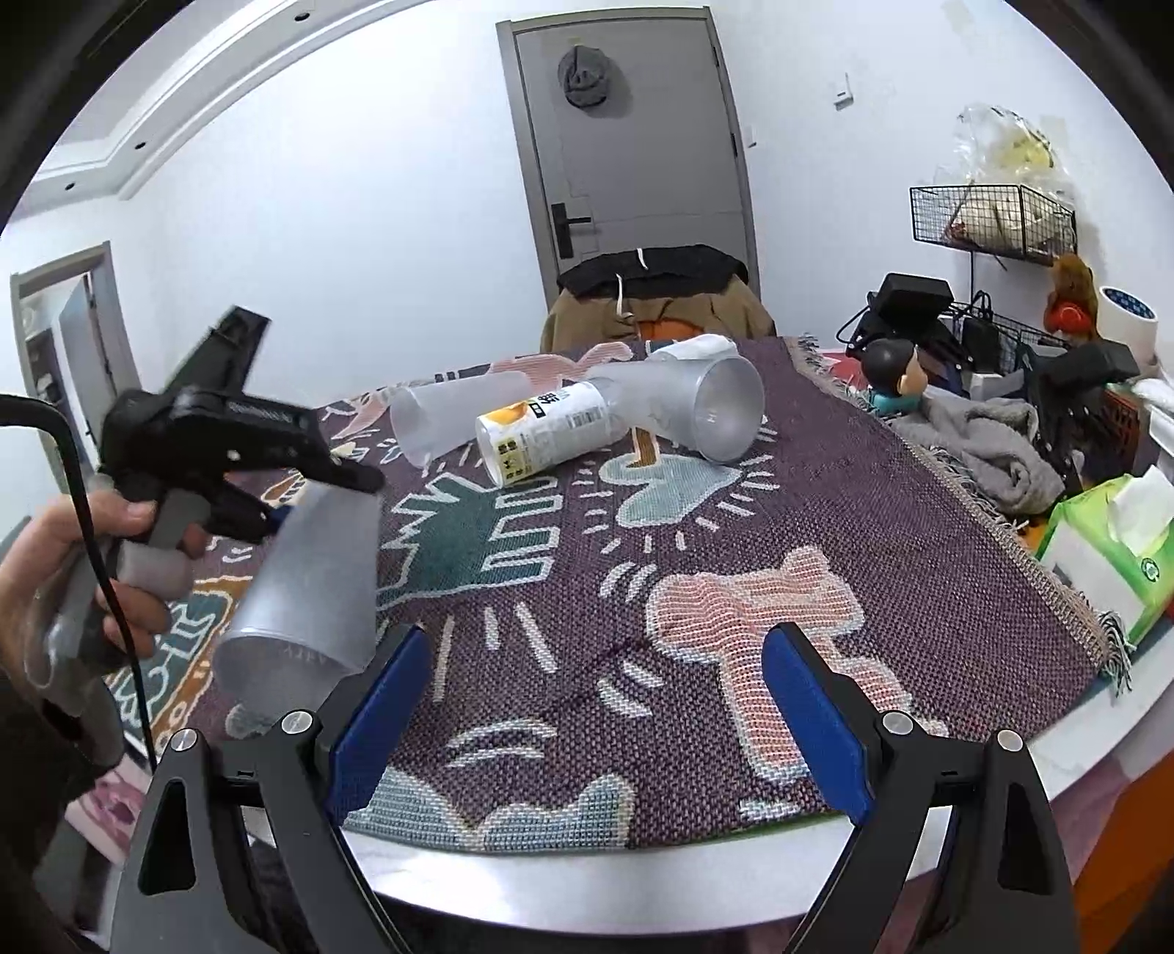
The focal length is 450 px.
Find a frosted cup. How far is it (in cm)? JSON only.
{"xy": [706, 405], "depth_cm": 32.6}
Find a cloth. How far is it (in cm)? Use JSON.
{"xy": [577, 323], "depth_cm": 110.4}
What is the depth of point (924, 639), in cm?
17.2
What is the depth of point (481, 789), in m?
0.16
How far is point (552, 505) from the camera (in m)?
0.34
